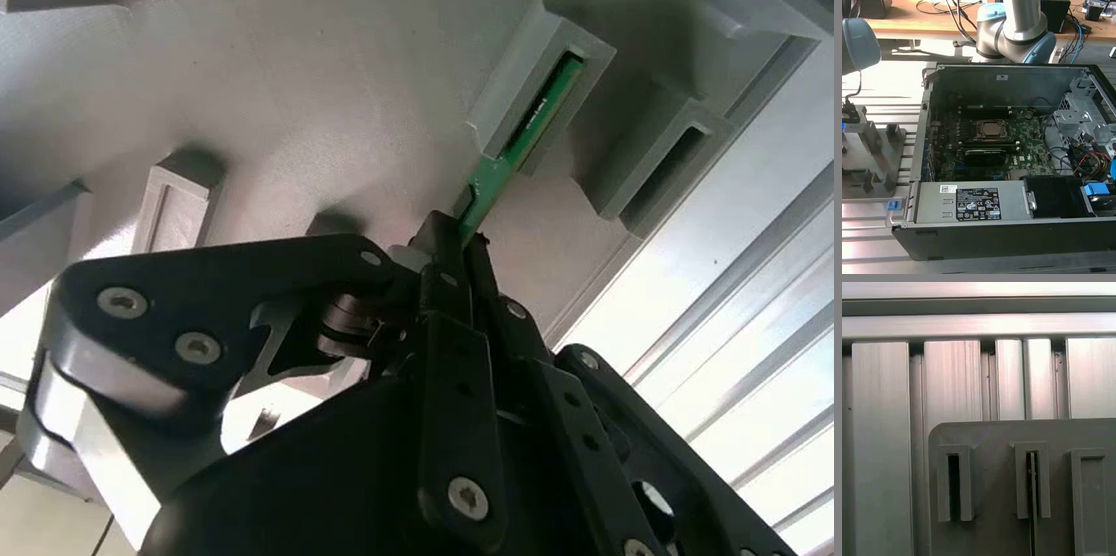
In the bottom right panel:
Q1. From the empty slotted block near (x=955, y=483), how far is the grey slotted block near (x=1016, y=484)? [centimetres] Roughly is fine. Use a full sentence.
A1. The Euclidean distance from the empty slotted block near (x=955, y=483) to the grey slotted block near (x=1016, y=484) measures 3 cm.

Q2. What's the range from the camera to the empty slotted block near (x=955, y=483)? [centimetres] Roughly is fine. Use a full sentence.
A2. The empty slotted block near (x=955, y=483) is at a depth of 15 cm.

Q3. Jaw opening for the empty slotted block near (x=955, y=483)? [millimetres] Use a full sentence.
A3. The breadth of the empty slotted block near (x=955, y=483) is about 16 mm.

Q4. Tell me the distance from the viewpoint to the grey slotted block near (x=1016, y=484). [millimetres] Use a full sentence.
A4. The z-distance from the camera to the grey slotted block near (x=1016, y=484) is 156 mm.

